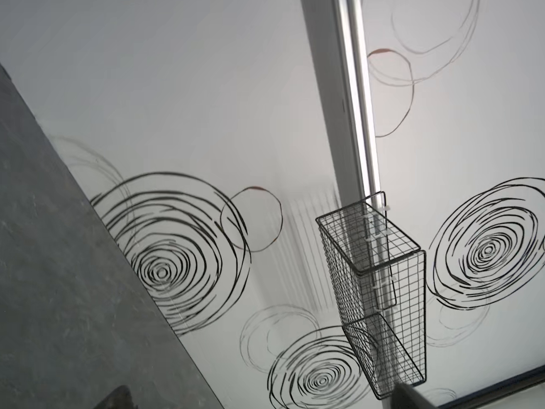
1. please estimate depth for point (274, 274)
~22.0 inches.
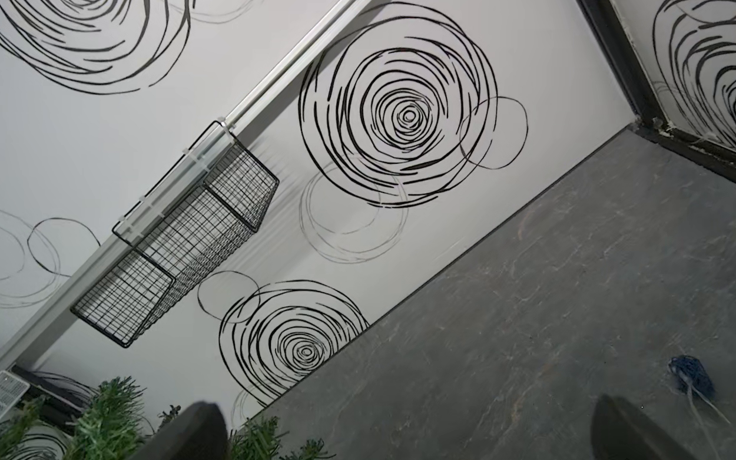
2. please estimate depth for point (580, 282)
~19.0 inches.
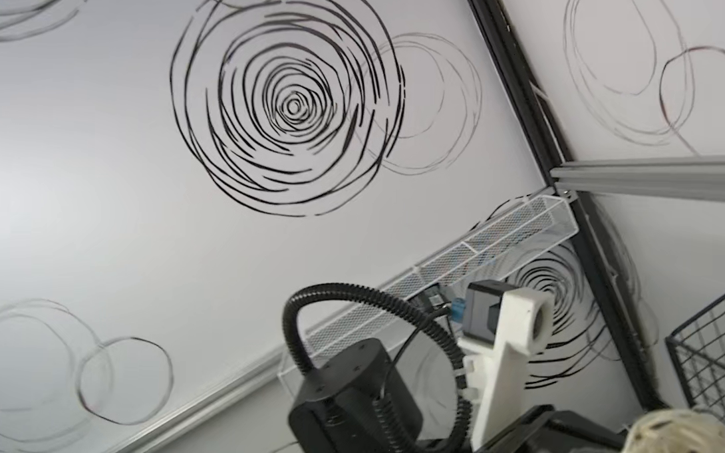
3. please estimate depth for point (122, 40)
~25.7 inches.
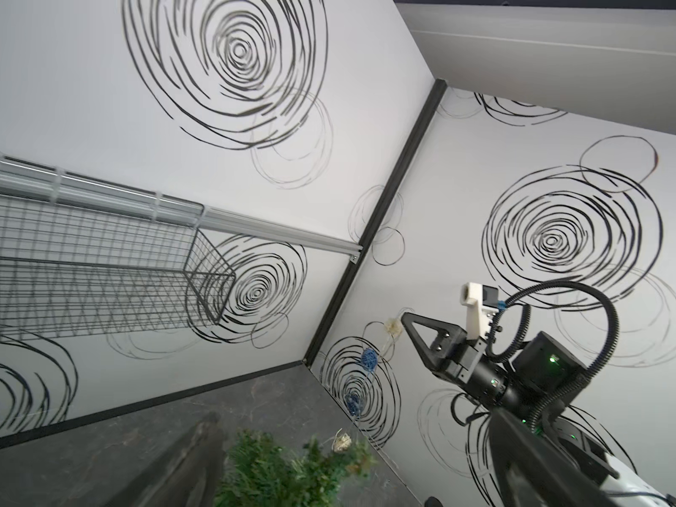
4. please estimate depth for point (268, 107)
~21.3 inches.
